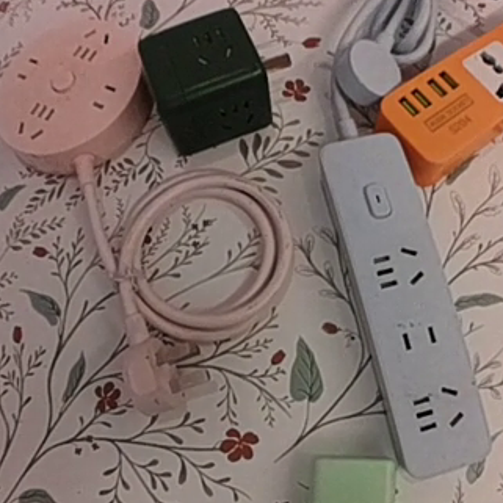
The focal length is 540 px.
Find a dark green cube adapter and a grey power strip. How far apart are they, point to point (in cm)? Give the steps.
Dark green cube adapter: pixel (206, 72), depth ~ 24.5 cm
Grey power strip: pixel (408, 315), depth ~ 24.9 cm
Difference in the image plane ~ 15.5 cm
Depth difference = 24.9 - 24.5 = 0.4 cm
Distance = sqrt(difference in the image plane**2 + depth difference**2) = sqrt(15.5**2 + 0.4**2) = 15.5 cm
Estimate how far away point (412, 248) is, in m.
0.255
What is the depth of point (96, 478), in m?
0.267
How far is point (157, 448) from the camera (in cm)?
26.9
